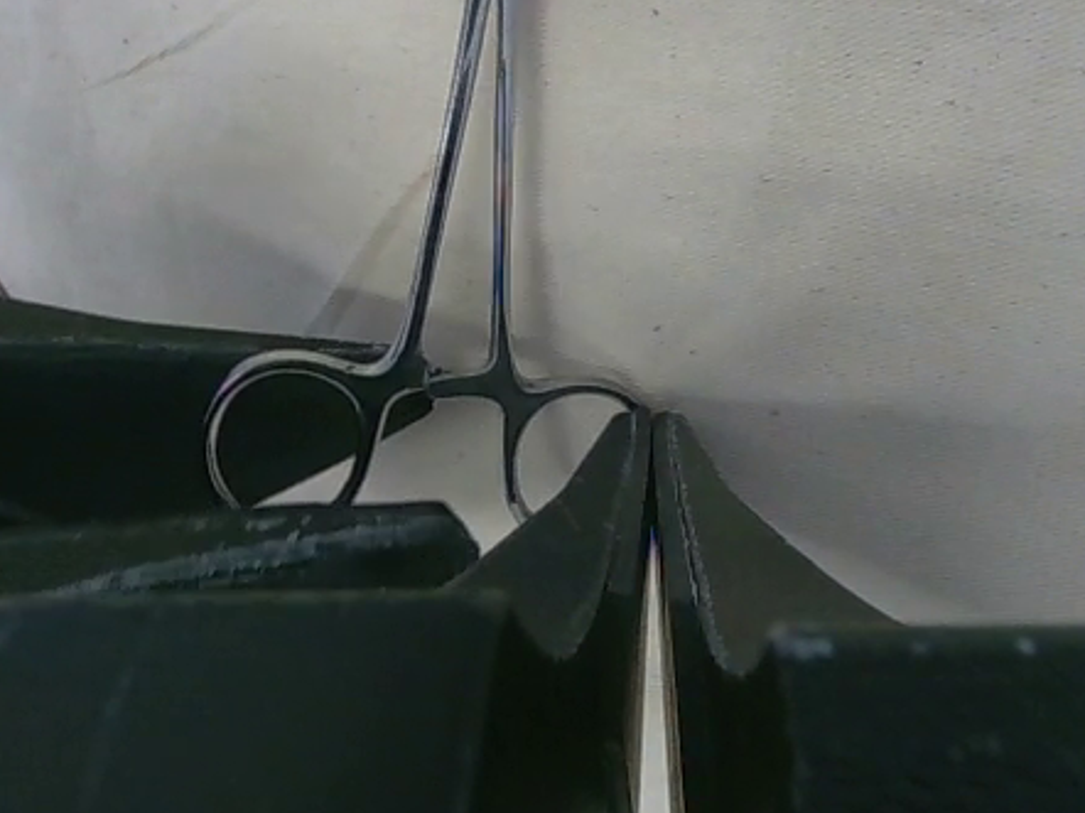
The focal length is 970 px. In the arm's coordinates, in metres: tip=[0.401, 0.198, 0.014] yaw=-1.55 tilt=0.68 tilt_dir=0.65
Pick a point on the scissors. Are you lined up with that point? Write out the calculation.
Scissors: at (398, 372)
Spot straight below the gripper: (652, 435)
Gap right in the image ~ -0.037 m
Gap up in the image ~ 0.009 m
Image right, in the arm's axes = (cos(yaw), sin(yaw)) = (cos(-1.55), sin(-1.55)) = (0.021, -1.000)
Image up, in the arm's axes = (-sin(yaw), cos(yaw)) = (1.000, 0.021)
Move = gap right * image right + gap up * image up = -0.037 * (0.021, -1.000) + 0.009 * (1.000, 0.021) = (0.008, 0.037) m
New position = tip + move = (0.401, 0.198) + (0.008, 0.037) = (0.409, 0.235) m
Length of the move = sqrt(0.008**2 + 0.037**2) = 0.038 m
Lined up (within 0.02 m)? 0.038 >= 0.02, so no
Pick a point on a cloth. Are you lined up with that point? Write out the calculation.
Cloth: at (975, 126)
Spot straight below the gripper: (652, 435)
Gap right in the image ~ 0.043 m
Gap up in the image ~ 0.050 m
Image right, in the arm's axes = (cos(yaw), sin(yaw)) = (cos(-1.55), sin(-1.55)) = (0.021, -1.000)
Image up, in the arm's axes = (-sin(yaw), cos(yaw)) = (1.000, 0.021)
Move = gap right * image right + gap up * image up = 0.043 * (0.021, -1.000) + 0.050 * (1.000, 0.021) = (0.051, -0.042) m
New position = tip + move = (0.401, 0.198) + (0.051, -0.042) = (0.452, 0.156) m
Length of the move = sqrt(0.051**2 + (-0.042)**2) = 0.066 m
Lined up (within 0.02 m)? 0.066 >= 0.02, so no
